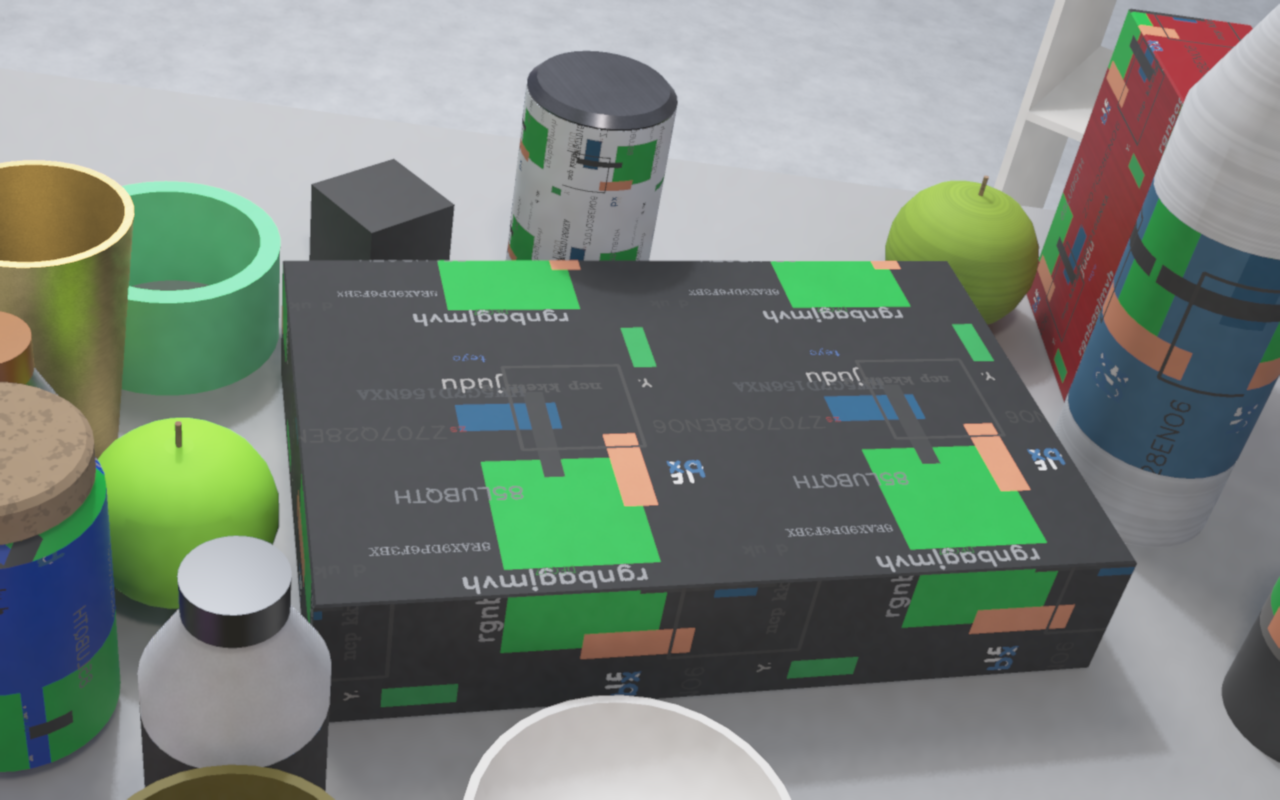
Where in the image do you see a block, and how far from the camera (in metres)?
[379,217], 0.728 metres

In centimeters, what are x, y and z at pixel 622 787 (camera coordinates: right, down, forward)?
(-0.6, 13.2, 55.1)

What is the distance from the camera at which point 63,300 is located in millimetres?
574

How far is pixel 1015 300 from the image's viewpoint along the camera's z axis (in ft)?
2.57

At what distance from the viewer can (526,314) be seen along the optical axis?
666 millimetres

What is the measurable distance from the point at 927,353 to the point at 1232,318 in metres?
0.12

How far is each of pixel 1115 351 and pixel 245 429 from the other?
36.1cm

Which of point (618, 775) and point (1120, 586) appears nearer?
point (618, 775)

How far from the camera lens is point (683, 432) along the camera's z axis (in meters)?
0.62

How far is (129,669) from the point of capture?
56.7cm

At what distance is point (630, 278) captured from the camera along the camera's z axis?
698 millimetres

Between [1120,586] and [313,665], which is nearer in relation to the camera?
[313,665]

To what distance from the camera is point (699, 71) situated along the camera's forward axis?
2355mm

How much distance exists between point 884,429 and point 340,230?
0.875ft

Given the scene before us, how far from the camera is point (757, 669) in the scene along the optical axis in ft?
1.95

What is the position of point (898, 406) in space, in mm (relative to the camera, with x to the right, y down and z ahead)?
(104, 3, 655)

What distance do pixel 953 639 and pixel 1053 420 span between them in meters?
0.19

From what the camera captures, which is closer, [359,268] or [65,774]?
[65,774]
